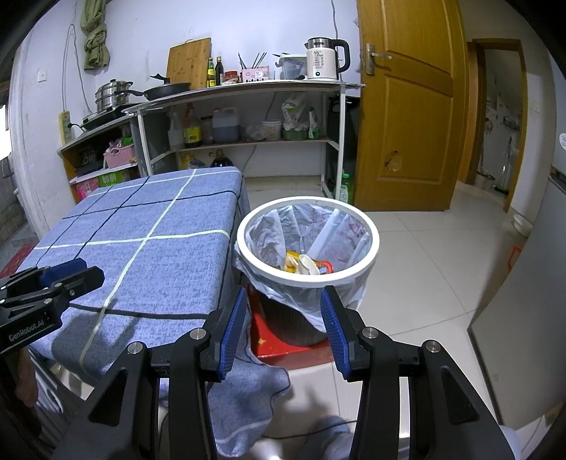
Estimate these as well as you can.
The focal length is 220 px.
Q: Estimate how far the wooden door at (407, 106) lies from the white-rimmed trash bin at (368, 262) in the physical scene.
A: 43 inches
Q: Say the depth of the white-rimmed trash bin at (368, 262).
A: 12 inches
Q: More than 78 inches between the camera and the wooden door at (407, 106)? True or false?
A: false
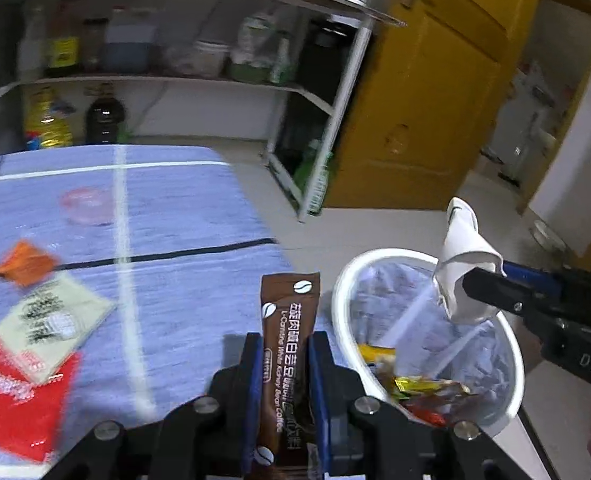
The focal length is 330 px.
Q: Estimate how far the cream packet at (53, 323) lies from the blue checked worktop at (162, 222) in the physical scene.
A: 6 inches
Q: Say the depth of the cream packet at (53, 323).
A: 6 inches
Q: More than 9.5 inches between the camera and the brown coffee sachet at (288, 370)? True or false?
A: false
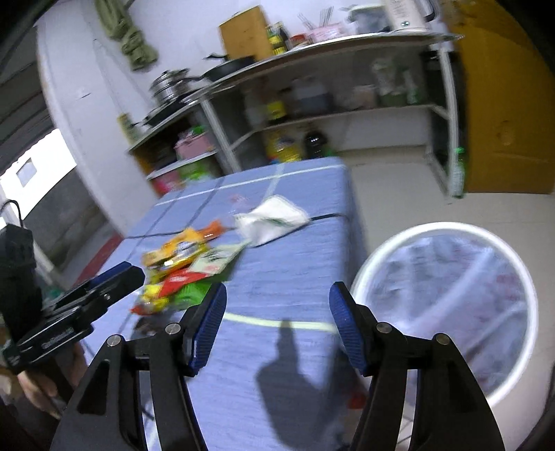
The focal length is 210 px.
Q: Estimate how far the white trash bin at (447, 305) lies from the point at (305, 116) in the physical scene.
A: 41 inches
Q: Say the depth of the point at (194, 148).
A: 38 inches
Q: More than 20 inches between the camera and the white trash bin at (447, 305)? True or false?
A: false
